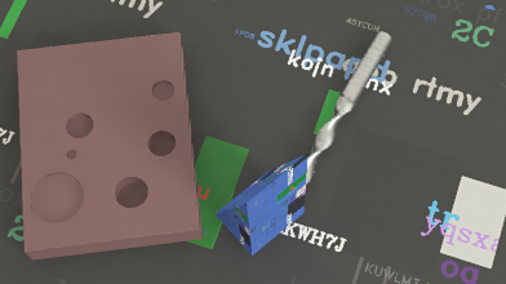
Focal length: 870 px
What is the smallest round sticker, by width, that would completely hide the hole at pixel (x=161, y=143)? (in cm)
1.9
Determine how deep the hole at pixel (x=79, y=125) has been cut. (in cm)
0.6
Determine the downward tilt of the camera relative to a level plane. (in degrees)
66
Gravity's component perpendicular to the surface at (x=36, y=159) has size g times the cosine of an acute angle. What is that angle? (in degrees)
0
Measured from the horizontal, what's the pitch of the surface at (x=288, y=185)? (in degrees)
90
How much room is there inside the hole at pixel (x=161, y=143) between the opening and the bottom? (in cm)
1.0
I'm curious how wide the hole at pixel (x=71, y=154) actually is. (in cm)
0.7
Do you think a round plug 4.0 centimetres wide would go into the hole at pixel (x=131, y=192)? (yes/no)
No.
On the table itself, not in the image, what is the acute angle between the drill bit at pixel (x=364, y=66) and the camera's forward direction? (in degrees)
33
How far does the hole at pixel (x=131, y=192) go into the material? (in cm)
1.1
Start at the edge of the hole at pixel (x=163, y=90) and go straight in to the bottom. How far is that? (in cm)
0.4
